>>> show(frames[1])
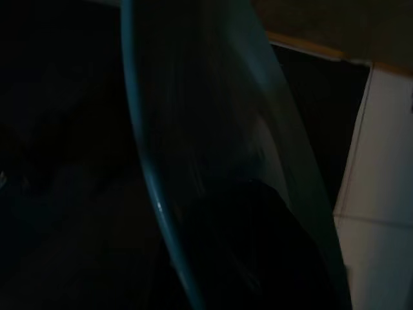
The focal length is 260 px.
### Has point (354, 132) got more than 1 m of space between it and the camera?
Nope

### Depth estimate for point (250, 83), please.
Approximately 0.166 m

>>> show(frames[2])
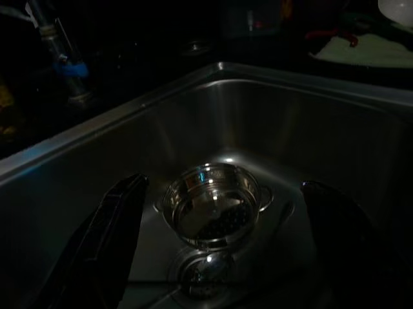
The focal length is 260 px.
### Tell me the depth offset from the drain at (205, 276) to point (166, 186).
Approximately 0.077 m

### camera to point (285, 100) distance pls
Approximately 0.430 m

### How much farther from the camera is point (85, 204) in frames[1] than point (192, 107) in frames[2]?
0.139 m

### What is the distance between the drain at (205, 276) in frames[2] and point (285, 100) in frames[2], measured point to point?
Approximately 0.310 m

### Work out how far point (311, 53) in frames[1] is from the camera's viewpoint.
Approximately 0.641 m

